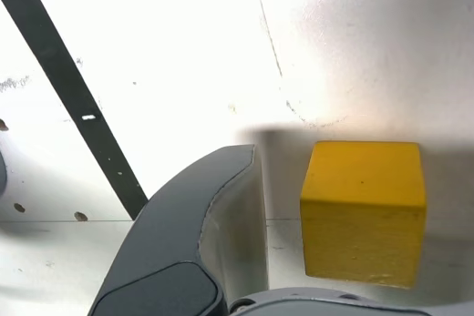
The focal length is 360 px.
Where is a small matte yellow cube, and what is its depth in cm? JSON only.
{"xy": [363, 205], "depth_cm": 11.6}
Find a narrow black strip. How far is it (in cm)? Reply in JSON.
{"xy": [114, 166], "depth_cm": 19.3}
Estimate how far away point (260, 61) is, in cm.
13.7
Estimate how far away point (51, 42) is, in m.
0.157
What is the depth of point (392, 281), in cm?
13.0
